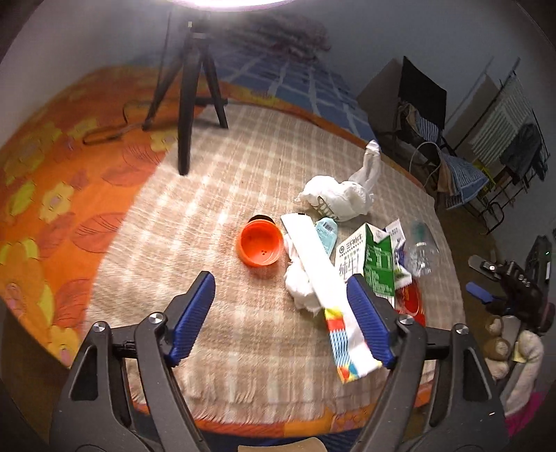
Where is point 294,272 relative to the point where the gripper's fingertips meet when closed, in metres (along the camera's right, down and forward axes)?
(0.016, 0.016, 0.072)

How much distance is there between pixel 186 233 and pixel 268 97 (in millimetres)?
443

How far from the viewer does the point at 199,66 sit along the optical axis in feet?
0.64

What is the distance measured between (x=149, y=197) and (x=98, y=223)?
73mm

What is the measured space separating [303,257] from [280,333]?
0.268 feet

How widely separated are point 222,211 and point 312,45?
1.25 m

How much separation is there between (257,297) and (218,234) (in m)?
0.08

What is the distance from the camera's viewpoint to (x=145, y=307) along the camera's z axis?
0.520 ft

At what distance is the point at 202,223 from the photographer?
0.754 feet

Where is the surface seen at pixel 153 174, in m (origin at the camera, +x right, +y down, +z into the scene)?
(-0.162, -0.059, 0.240)

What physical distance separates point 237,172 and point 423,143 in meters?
0.92

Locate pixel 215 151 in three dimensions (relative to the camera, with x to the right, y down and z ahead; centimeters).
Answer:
(-9.4, -10.1, 30.0)

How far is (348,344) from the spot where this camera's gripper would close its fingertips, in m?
0.09

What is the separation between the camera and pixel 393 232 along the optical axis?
0.27 m

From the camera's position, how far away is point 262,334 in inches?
7.35

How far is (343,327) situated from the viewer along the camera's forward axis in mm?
153

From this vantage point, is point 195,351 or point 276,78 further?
point 276,78

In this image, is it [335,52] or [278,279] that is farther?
[335,52]

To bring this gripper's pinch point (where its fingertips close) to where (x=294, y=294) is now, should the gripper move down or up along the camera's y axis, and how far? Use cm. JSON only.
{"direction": "down", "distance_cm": 3.5}

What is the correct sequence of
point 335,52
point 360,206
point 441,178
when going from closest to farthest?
point 360,206 < point 441,178 < point 335,52

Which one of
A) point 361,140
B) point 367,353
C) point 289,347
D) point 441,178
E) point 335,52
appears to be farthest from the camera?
point 335,52

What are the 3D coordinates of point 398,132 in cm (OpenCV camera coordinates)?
(71.9, -52.0, 106.7)

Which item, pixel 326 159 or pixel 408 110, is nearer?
pixel 326 159

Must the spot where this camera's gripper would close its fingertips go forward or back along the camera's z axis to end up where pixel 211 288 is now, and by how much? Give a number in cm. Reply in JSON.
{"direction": "back", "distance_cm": 2.6}

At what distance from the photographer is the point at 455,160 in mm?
951

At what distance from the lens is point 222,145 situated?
12.34 inches

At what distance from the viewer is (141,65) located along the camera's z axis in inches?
19.13
